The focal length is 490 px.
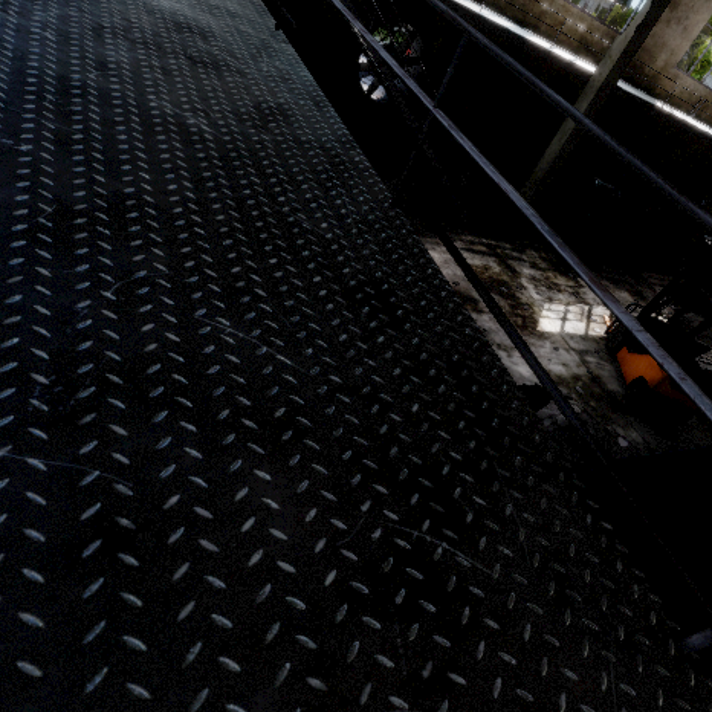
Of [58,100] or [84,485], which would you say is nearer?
[84,485]

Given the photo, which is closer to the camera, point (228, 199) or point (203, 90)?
point (228, 199)

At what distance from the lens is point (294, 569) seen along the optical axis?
0.85 metres

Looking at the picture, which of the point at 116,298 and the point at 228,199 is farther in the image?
the point at 228,199

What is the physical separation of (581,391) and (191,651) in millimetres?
10149

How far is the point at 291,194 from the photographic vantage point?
6.24ft

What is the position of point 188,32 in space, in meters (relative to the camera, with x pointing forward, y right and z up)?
(2.77, -0.85, 1.64)

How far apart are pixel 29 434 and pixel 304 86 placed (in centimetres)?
260

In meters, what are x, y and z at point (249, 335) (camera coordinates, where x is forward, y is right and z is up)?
(1.26, -0.26, 0.04)

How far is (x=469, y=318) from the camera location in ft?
5.69

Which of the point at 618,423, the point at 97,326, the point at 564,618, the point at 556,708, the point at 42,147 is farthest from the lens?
the point at 618,423

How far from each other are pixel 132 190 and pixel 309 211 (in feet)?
1.92

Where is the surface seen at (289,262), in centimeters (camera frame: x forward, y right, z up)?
(157, -20, 28)

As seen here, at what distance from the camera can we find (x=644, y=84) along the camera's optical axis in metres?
17.2

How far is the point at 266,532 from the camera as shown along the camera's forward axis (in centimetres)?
89

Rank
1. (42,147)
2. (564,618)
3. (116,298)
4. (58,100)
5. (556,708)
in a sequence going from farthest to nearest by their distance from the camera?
(58,100) → (42,147) → (116,298) → (564,618) → (556,708)

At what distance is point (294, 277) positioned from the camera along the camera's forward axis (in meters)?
1.52

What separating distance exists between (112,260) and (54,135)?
602 mm

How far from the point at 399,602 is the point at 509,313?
35.2ft

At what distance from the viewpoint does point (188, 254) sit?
1414mm

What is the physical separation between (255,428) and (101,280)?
1.75 feet

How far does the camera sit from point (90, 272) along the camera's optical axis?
1.22 m

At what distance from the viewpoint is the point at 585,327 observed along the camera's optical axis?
39.2ft
